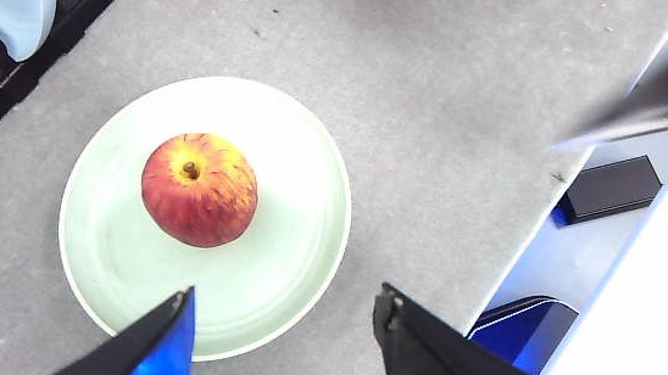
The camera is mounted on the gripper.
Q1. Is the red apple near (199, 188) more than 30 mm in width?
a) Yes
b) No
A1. a

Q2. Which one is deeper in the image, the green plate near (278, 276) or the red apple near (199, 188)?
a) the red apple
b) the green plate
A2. b

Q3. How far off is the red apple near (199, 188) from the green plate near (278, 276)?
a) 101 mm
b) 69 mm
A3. a

